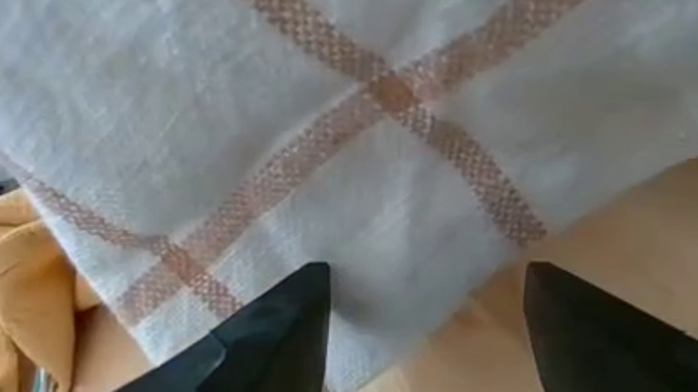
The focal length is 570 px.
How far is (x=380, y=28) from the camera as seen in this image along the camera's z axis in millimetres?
97

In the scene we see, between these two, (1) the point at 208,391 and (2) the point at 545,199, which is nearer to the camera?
(1) the point at 208,391

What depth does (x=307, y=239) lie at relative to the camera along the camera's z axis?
0.387 feet

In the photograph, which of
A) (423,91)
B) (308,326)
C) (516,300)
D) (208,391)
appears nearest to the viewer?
(208,391)

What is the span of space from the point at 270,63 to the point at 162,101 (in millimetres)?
22

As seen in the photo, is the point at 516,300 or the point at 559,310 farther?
the point at 516,300

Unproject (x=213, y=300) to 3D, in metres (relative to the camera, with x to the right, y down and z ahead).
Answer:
(-0.030, 0.023, 0.126)

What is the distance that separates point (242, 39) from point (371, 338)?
0.069 meters

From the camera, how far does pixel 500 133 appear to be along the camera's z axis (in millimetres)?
104

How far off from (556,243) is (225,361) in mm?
114

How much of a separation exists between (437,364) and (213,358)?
112mm

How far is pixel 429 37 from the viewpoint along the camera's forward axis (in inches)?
3.83

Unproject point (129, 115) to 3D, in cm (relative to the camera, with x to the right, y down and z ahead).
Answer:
(-4.1, -1.5, 10.8)

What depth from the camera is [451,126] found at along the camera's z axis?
10.4cm

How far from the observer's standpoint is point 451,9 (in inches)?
3.72

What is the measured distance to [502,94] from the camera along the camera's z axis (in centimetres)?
10.0

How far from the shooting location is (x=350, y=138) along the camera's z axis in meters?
0.108
